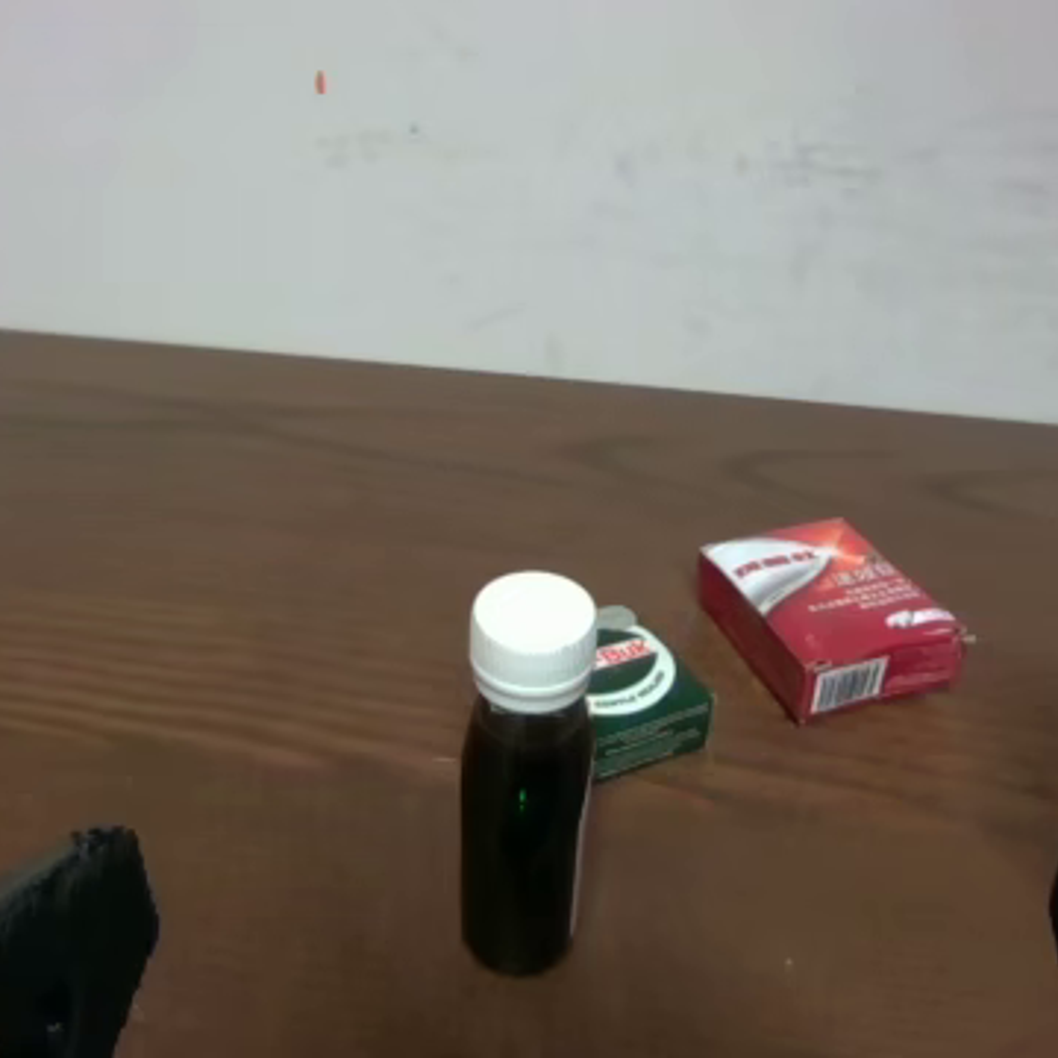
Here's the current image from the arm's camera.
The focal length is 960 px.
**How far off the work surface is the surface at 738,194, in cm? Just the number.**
12.5

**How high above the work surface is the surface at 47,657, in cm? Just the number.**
0.0

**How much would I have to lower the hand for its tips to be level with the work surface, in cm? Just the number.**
16.5

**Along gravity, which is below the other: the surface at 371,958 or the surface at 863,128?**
surface at 371,958

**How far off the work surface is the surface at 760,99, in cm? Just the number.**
17.6

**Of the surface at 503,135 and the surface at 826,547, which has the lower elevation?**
surface at 826,547

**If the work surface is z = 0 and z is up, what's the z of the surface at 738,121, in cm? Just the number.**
16.4

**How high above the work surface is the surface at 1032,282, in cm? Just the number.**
9.0

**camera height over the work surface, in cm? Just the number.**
24.4

